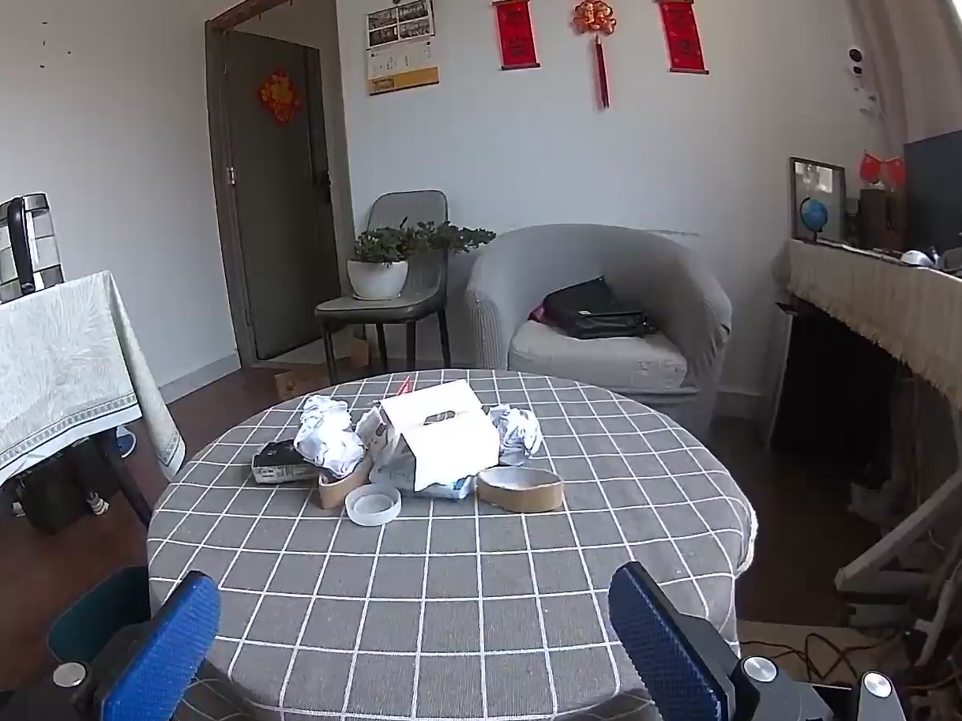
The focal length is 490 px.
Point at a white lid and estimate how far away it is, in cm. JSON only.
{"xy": [373, 508], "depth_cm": 34.8}
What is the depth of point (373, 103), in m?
1.69
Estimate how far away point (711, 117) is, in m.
1.18
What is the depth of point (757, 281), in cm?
134.3
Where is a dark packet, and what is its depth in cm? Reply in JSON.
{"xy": [276, 463], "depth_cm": 38.7}
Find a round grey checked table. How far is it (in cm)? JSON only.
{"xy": [454, 609], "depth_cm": 25.5}
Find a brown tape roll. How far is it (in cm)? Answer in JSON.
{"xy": [521, 488], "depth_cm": 35.7}
